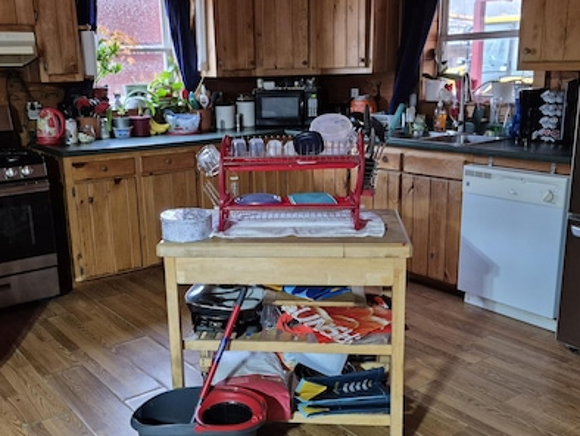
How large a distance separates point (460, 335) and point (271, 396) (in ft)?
4.62

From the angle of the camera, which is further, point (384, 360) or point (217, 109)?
point (217, 109)

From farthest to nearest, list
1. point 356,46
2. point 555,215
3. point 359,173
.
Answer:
point 356,46 > point 555,215 > point 359,173

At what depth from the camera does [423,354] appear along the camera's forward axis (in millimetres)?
3027

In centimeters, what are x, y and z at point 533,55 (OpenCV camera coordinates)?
(126, -84, 337)

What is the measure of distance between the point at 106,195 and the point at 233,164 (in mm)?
2029

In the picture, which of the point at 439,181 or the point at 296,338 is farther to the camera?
the point at 439,181

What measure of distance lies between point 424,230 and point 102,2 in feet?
8.97

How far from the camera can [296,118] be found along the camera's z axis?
470 centimetres

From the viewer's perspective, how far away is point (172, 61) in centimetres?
482

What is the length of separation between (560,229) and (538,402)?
91 cm

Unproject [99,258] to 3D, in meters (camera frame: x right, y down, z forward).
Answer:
(-1.21, 0.26, 3.97)

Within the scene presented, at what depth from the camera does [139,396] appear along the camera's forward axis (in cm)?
264

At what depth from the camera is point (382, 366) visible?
2399 mm

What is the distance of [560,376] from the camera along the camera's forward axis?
9.21 feet

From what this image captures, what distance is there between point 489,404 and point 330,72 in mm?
2802

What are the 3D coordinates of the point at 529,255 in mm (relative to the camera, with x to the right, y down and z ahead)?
(1208, 191, 3257)

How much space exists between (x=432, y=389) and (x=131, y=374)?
1.33 m

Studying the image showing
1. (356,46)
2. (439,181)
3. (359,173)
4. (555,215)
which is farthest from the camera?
(356,46)

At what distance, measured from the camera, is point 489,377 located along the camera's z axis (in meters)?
2.79

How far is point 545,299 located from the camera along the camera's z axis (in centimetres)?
323

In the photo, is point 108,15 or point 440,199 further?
point 108,15

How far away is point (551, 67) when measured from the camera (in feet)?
10.9
